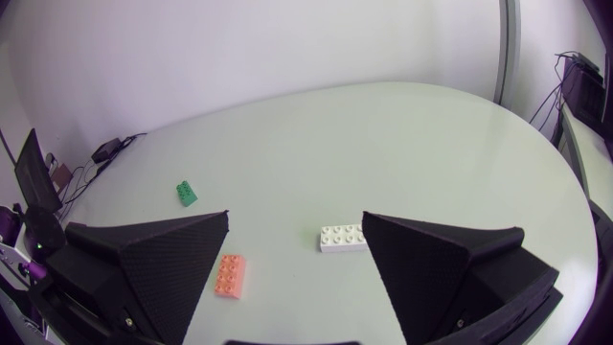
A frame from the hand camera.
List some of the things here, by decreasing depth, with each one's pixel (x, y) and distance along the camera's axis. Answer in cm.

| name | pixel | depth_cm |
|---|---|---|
| green toy brick | [187, 195] | 40.8 |
| white toy brick | [339, 238] | 26.9 |
| pink toy brick | [232, 267] | 26.5 |

